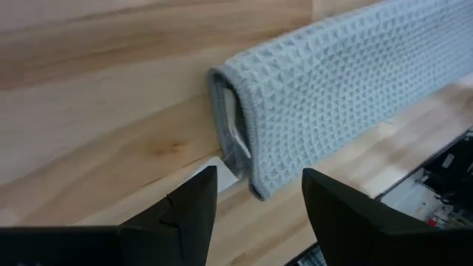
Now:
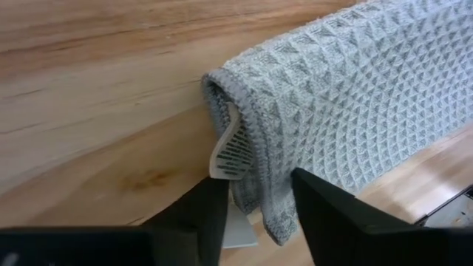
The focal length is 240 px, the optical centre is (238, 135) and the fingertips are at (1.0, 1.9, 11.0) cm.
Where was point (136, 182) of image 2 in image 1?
[157, 149]
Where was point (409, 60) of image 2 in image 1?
[349, 62]
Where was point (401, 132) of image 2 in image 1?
[350, 116]
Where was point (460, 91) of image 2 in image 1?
[391, 86]
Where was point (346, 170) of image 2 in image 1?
[310, 144]
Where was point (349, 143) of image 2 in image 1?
[312, 123]
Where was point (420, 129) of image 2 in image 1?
[364, 114]
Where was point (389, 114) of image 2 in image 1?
[340, 101]
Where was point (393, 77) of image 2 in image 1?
[339, 74]
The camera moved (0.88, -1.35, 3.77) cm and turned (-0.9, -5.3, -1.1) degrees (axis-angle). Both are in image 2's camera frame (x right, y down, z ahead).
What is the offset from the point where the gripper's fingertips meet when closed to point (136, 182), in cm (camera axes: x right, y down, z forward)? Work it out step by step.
Same point in image 1: (157, 149)
Lens distortion: small
With the camera's turn undone = (157, 149) rotated by (0.9, 5.3, 1.1) degrees = (181, 144)
Parallax in x = 181 − 136 = 45 px
Pixels from centre = 181 − 238 = -57 px
Depth = (focal length × move right − pixels from centre × move ahead) / parallax = (240 × 0.88 − (-57) × 3.77) / 45 = (211.2 − (-214.89)) / 45 = 426.09 / 45 = 9.5 cm
Right of the camera = (x − centre x) × depth / focal length = (136 − 238) × 9.5 / 240 = -4.0 cm
Down from the camera = (y − centre y) × depth / focal length = (182 − 135) × 9.5 / 240 = 1.9 cm
Offset = (right, down, depth) − fingertips = (-4.0, 1.9, 9.5) − (1.0, 1.9, 11.0) = (-5.0, 0.0, -1.5) cm
Would the fingertips close on that exact spot? no
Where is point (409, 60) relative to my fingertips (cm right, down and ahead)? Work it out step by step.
Same point in image 1: (349, 62)
Lens distortion: small
With the camera's turn undone = (349, 62) rotated by (0.9, 5.3, 1.1) degrees = (379, 57)
Parallax in x = 379 − 409 = -30 px
Pixels from centre = 379 − 238 = 141 px
Depth = (focal length × move right − pixels from centre × move ahead) / parallax = (240 × 0.88 − 141 × 3.77) / (-30) = (211.2 − 531.57) / (-30) = -320.37 / (-30) = 10.7 cm
Right of the camera = (x − centre x) × depth / focal length = (409 − 238) × 10.7 / 240 = 7.6 cm
Down from the camera = (y − centre y) × depth / focal length = (60 − 135) × 10.7 / 240 = -3.3 cm
Offset = (right, down, depth) − fingertips = (7.6, -3.3, 10.7) − (1.0, 1.9, 11.0) = (6.6, -5.2, -0.3) cm
Would the fingertips close on that exact spot? no
